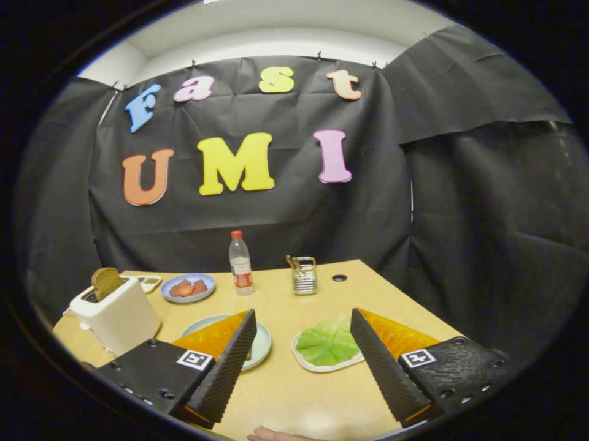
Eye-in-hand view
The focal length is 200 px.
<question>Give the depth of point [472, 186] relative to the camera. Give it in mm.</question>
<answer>512</answer>
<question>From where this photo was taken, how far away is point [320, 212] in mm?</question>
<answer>923</answer>
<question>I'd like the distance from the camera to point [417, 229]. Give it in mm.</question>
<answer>861</answer>
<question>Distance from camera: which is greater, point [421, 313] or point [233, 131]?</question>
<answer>point [233, 131]</answer>
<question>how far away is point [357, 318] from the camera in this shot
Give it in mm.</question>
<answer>122</answer>
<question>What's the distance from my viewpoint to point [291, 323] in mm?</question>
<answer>422</answer>
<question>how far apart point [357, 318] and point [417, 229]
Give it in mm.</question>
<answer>937</answer>
